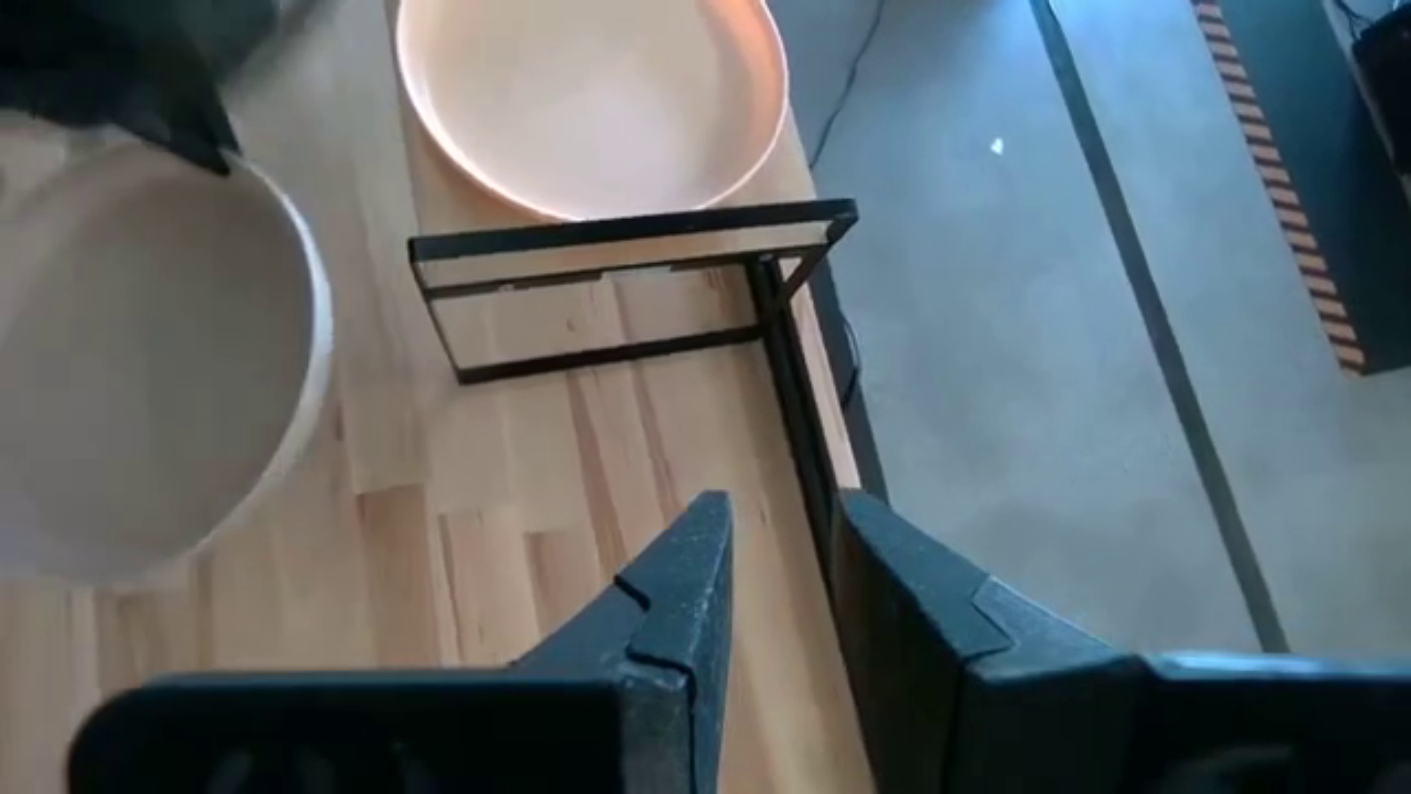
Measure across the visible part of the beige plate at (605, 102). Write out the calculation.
Actual span ≈ 18.1 cm
Opposite edges: (417, 110), (785, 110)
Span in the image = 785 − 417 = 368 px
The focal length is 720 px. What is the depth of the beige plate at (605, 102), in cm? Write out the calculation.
Depth = focal length × actual span / span in the image = 720 × 18.1 / 368 = 35.4 cm
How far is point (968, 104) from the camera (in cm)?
170.6
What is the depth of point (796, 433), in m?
0.489
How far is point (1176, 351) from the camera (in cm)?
166.5
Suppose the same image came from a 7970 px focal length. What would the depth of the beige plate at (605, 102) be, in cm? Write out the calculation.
Depth = focal length × actual span / span in the image = 7970 × 18.1 / 368 = 392.0 cm
